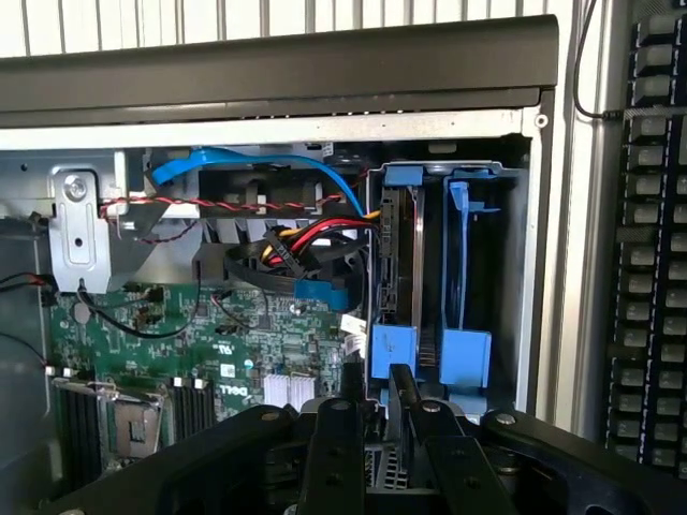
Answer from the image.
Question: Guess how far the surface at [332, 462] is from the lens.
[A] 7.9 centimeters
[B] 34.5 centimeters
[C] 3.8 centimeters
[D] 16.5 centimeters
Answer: [A]

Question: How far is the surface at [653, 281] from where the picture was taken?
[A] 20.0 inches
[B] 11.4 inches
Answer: [B]

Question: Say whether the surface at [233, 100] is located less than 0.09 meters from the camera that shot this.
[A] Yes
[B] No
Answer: [B]

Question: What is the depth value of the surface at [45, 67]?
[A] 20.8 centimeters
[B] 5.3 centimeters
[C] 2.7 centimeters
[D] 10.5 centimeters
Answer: [A]

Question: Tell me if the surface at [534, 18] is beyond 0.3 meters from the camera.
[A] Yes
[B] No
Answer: [B]

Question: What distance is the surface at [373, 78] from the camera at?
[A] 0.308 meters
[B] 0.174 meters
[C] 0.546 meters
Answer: [B]

